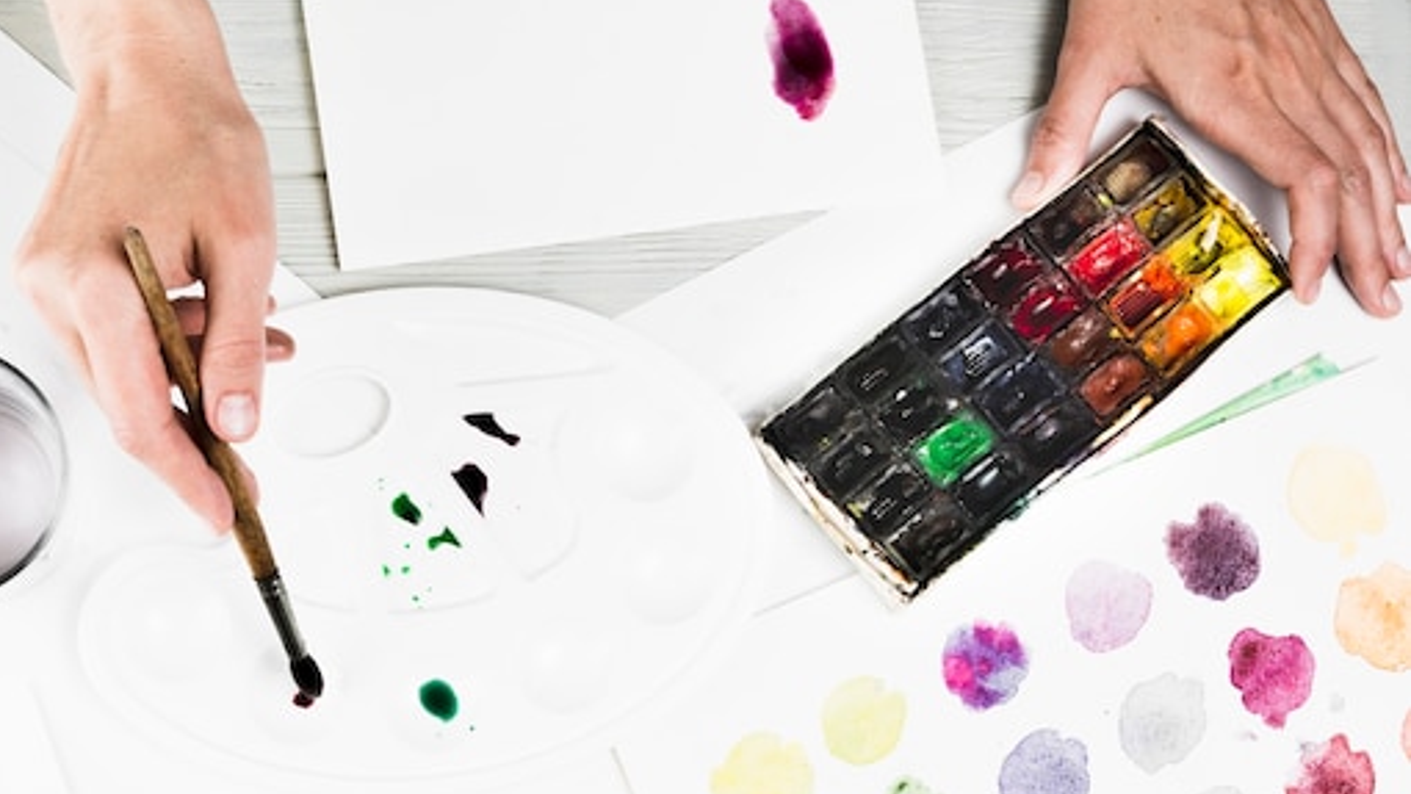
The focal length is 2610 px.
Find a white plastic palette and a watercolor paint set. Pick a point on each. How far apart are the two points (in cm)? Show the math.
White plastic palette: at (446, 549), depth ≈ 90.2 cm
Watercolor paint set: at (1022, 363), depth ≈ 92.1 cm
Difference across the image ≈ 21.3 cm
Depth difference = 92.1 - 90.2 = 1.9 cm
Distance = sqrt(difference across the image^2 + depth difference^2) = sqrt(21.3^2 + 1.9^2) = 21.4 cm
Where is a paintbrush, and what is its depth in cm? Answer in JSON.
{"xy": [225, 466], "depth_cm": 82.9}
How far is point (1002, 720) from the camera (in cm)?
90.9
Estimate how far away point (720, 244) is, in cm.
93.8
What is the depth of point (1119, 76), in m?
0.948
